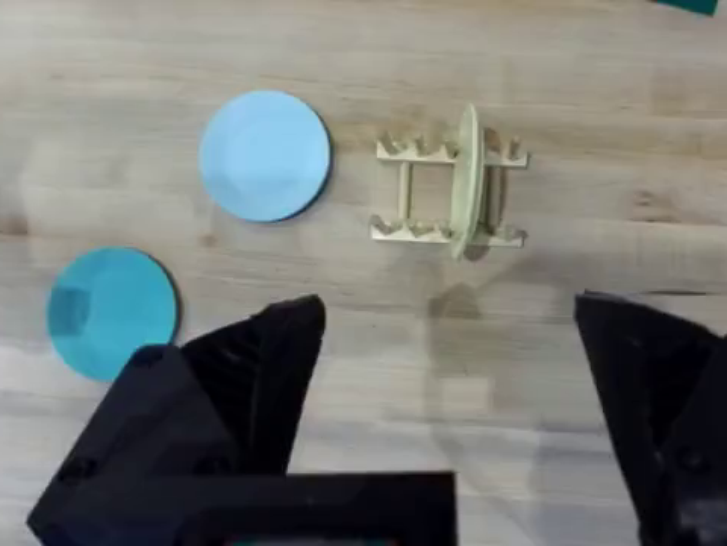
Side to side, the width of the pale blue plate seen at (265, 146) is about 11.4 centimetres.
